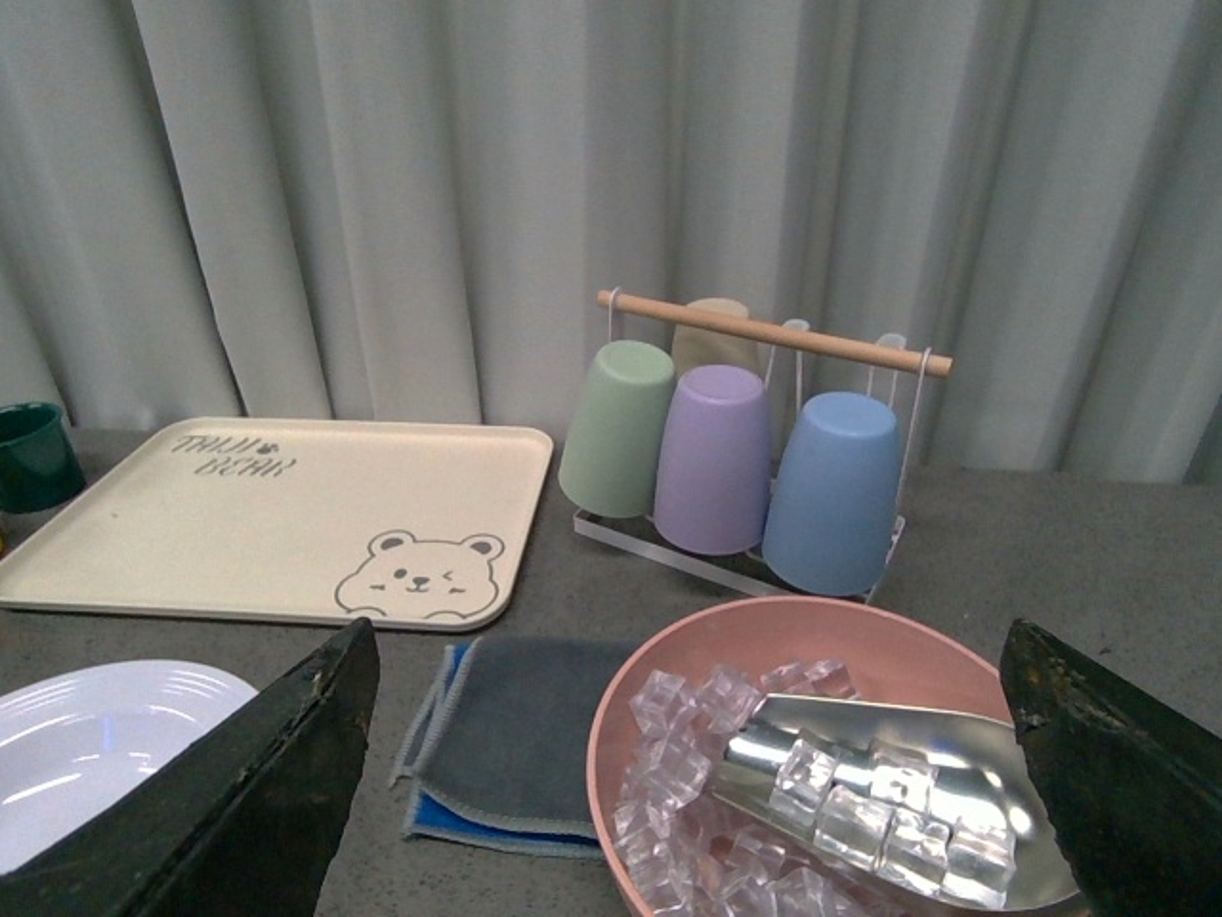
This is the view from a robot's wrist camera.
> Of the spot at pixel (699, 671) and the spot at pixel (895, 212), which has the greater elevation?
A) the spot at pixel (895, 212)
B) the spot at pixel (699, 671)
A
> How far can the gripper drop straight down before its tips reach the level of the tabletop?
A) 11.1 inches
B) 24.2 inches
A
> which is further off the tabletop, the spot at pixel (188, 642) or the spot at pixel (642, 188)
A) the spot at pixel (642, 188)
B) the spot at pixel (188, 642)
A
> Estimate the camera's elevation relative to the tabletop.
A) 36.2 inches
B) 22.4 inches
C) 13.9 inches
C
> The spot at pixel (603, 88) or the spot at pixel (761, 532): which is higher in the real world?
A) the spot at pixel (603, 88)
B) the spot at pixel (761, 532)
A
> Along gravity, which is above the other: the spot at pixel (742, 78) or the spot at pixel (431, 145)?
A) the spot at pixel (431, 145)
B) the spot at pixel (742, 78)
B
